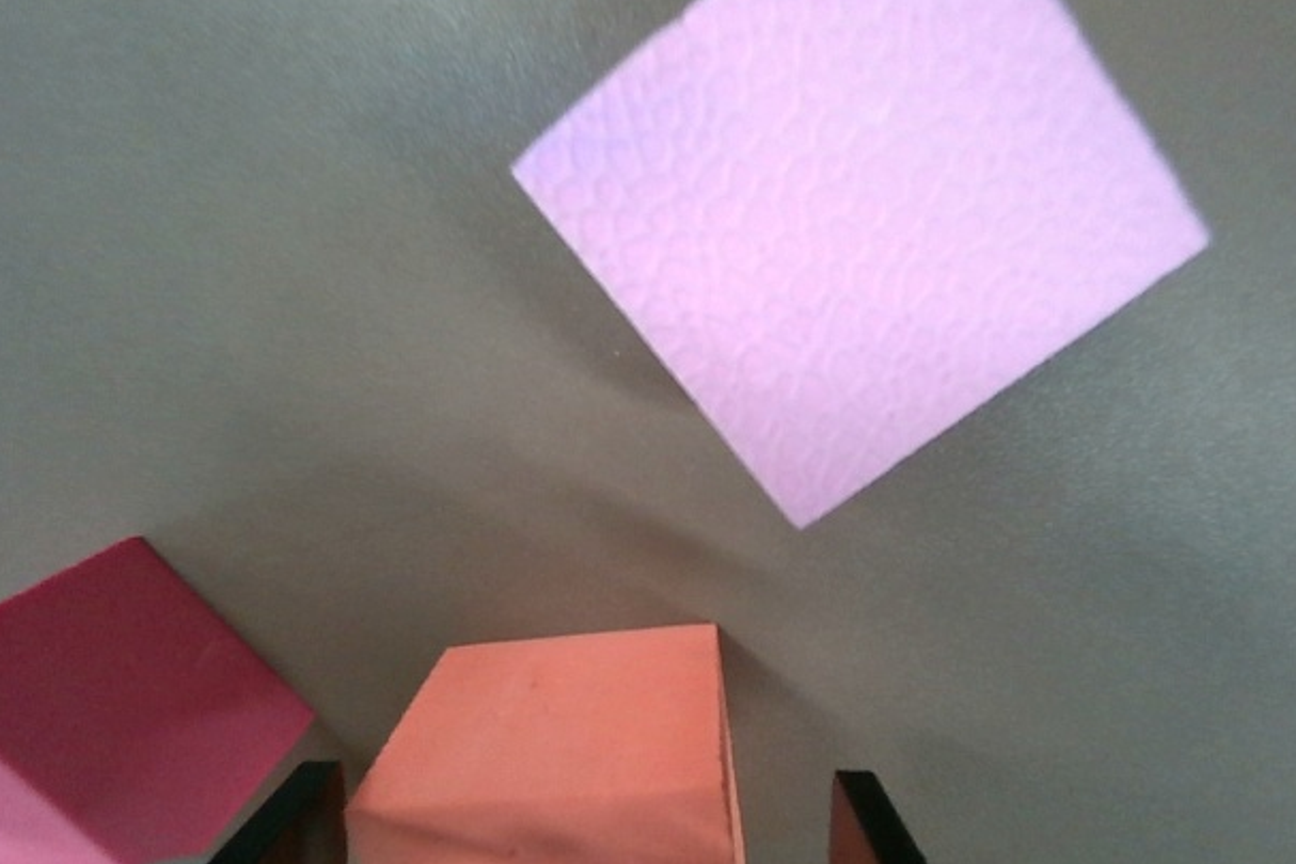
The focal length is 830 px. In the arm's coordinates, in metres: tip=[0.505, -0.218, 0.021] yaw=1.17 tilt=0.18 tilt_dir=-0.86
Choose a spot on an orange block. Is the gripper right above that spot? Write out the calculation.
Orange block: at (558, 809)
Where the gripper would land: (588, 810)
Error right in the picture ≈ 0.000 m
Error up in the picture ≈ 0.022 m
Picture right, in the arm's axes = (cos(yaw), sin(yaw)) = (cos(1.17), sin(1.17)) = (0.390, 0.921)
Picture up, in the arm's axes = (-sin(yaw), cos(yaw)) = (-0.921, 0.390)
Move = error right · picture right + error up · picture up = 0.000 · (0.390, 0.921) + 0.022 · (-0.921, 0.390) = (-0.020, 0.009) m
New position = tip + move = (0.505, -0.218) + (-0.020, 0.009) = (0.485, -0.209) m
Length of the move = √((-0.020)² + 0.009²) = 0.022 m
Lined up (within 0.02 m)? 0.022 ≥ 0.02, so no
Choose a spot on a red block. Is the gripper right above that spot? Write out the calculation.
Red block: at (109, 681)
Where the gripper would land: (588, 810)
Error right in the picture ≈ -0.092 m
Error up in the picture ≈ 0.028 m
Picture right, in the arm's axes = (cos(yaw), sin(yaw)) = (cos(1.17), sin(1.17)) = (0.390, 0.921)
Picture up, in the arm's axes = (-sin(yaw), cos(yaw)) = (-0.921, 0.390)
Move = error right · picture right + error up · picture up = -0.092 · (0.390, 0.921) + 0.028 · (-0.921, 0.390) = (-0.062, -0.074) m
New position = tip + move = (0.505, -0.218) + (-0.062, -0.074) = (0.443, -0.292) m
Length of the move = √((-0.062)² + (-0.074)²) = 0.097 m
Lined up (within 0.02 m)? 0.097 ≥ 0.02, so no
